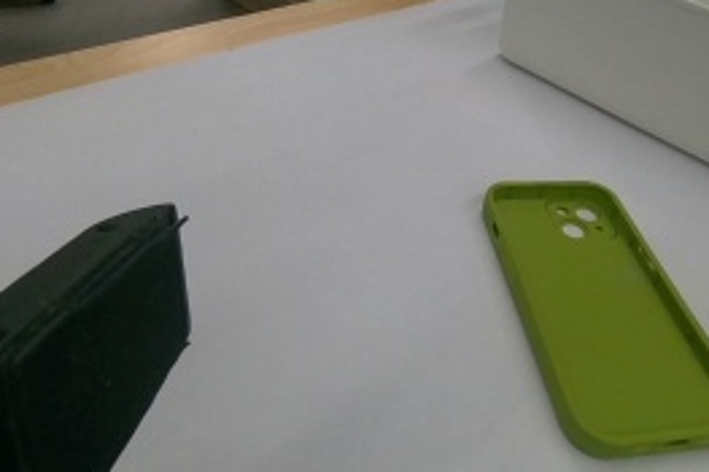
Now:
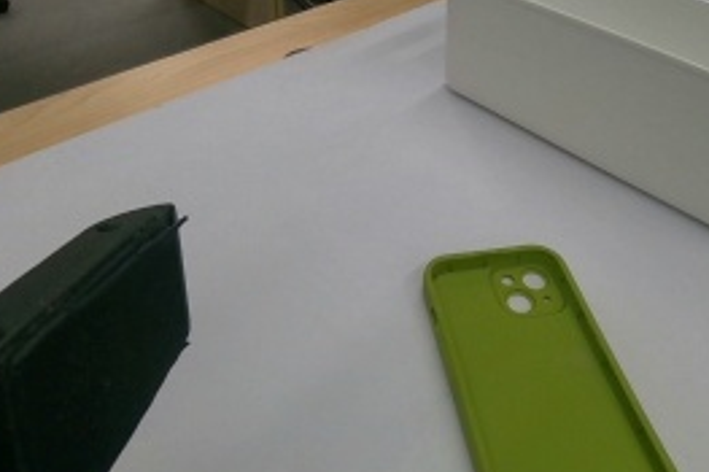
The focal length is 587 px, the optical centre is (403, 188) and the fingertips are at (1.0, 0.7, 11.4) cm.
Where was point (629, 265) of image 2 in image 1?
[675, 210]
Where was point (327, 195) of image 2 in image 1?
[387, 132]
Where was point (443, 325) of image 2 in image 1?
[504, 239]
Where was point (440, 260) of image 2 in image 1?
[501, 185]
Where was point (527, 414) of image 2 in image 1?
[583, 316]
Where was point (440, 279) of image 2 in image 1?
[500, 202]
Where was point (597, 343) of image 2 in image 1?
[647, 265]
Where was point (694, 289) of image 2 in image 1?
out of view
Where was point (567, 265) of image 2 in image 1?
[619, 199]
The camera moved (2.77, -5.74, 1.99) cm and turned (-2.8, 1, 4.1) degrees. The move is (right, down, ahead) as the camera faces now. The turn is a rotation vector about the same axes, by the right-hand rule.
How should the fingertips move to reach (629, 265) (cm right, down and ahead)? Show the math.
In image 1: (675, 210)
Lens distortion: small
Corrected for the turn = (675, 210) rotated by (2.8, -1, -4.1) degrees = (663, 162)
Parallax in y = 162 - 265 = -103 px
Pixels from centre = 162 - 188 = -26 px
Depth = (focal length * move down - pixels from centre * move ahead) / parallax = (587 * (-5.74) - (-26) * 1.99) / (-103) = (-3369.38 - (-51.74)) / (-103) = -3317.64 / (-103) = 32.2 cm
Right of the camera = (x - centre x) * depth / focal length = (629 - 403) * 32.2 / 587 = 12.4 cm
Down from the camera = (y - centre y) * depth / focal length = (265 - 188) * 32.2 / 587 = 4.2 cm
Offset = (right, down, depth) - fingertips = (12.4, 4.2, 32.2) - (1.0, 0.7, 11.4) = (11.4, 3.5, 20.8) cm
Between the fingers? no
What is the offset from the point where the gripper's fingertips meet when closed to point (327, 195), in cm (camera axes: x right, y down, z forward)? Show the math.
In image 1: (387, 132)
Lens distortion: small
Corrected for the turn = (387, 132) rotated by (2.8, -1, -4.1) degrees = (372, 105)
Parallax in y = 105 - 195 = -90 px
Pixels from centre = 105 - 188 = -83 px
Depth = (focal length * move down - pixels from centre * move ahead) / parallax = (587 * (-5.74) - (-83) * 1.99) / (-90) = (-3369.38 - (-165.17)) / (-90) = -3204.21 / (-90) = 35.6 cm
Right of the camera = (x - centre x) * depth / focal length = (327 - 403) * 35.6 / 587 = -4.6 cm
Down from the camera = (y - centre y) * depth / focal length = (195 - 188) * 35.6 / 587 = 0.4 cm
Offset = (right, down, depth) - fingertips = (-4.6, 0.4, 35.6) - (1.0, 0.7, 11.4) = (-5.6, -0.3, 24.2) cm
Between the fingers? no
